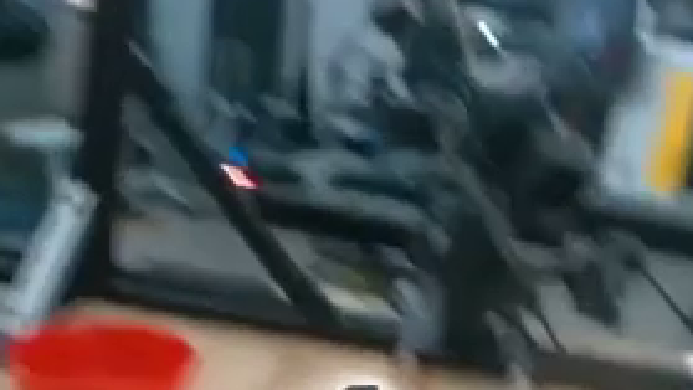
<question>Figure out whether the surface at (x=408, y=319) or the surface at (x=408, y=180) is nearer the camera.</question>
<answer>The surface at (x=408, y=319)</answer>
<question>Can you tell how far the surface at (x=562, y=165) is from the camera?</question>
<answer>22.8 inches</answer>
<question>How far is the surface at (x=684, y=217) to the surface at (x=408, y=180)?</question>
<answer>17.6 inches</answer>
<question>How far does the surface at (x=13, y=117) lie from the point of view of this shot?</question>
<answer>95.2 inches</answer>
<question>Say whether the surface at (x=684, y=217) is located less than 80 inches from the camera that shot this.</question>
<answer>Yes</answer>
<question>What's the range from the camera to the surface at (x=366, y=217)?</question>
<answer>47.1 inches</answer>
